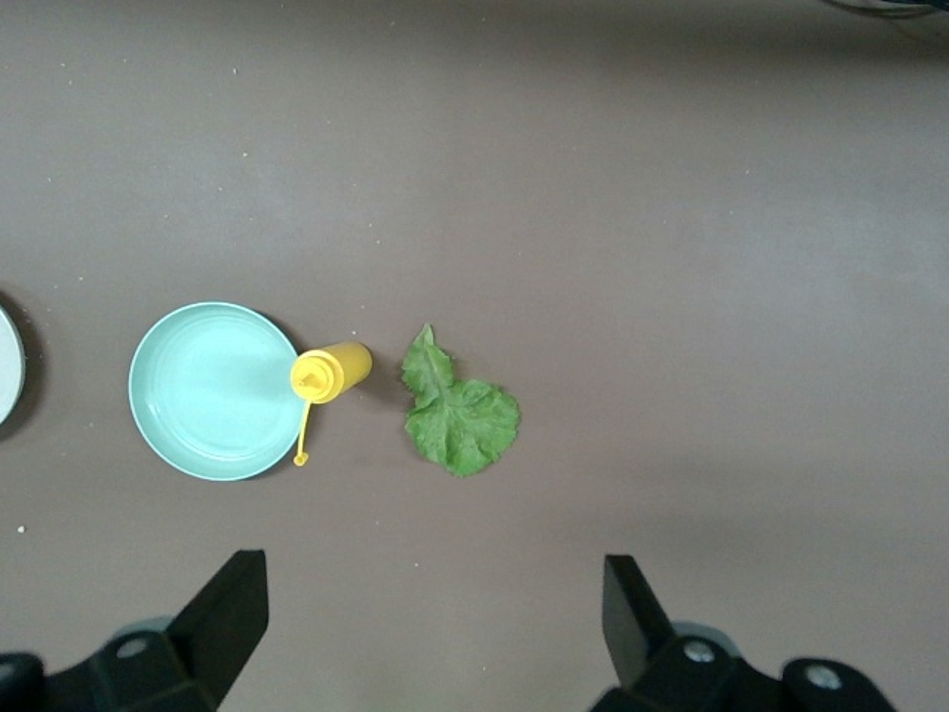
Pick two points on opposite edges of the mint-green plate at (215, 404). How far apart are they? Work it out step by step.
Physical size ≈ 19.7 cm
Opposite edges: (215, 303), (215, 479)
Apparent size = 479 − 303 = 176 px
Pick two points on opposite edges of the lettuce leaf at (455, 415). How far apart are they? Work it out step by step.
Physical size ≈ 14.3 cm
Opposite edges: (403, 371), (500, 454)
Apparent size = √((500 − 403)² + (454 − 371)²) = 128 px
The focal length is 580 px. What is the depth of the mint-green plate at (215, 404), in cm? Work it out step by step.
Depth = focal length × physical size ÷ apparent size = 580 × 19.7 ÷ 176 = 64.9 cm
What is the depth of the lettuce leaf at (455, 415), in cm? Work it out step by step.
Depth = focal length × physical size ÷ apparent size = 580 × 14.3 ÷ 128 = 64.8 cm
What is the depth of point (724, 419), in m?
0.640
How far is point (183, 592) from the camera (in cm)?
67.8
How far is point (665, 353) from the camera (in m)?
0.635
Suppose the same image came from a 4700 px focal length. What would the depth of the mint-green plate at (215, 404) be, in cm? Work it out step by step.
Depth = focal length × physical size ÷ apparent size = 4700 × 19.7 ÷ 176 = 526.1 cm
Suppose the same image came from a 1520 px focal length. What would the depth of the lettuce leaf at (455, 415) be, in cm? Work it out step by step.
Depth = focal length × physical size ÷ apparent size = 1520 × 14.3 ÷ 128 = 169.8 cm
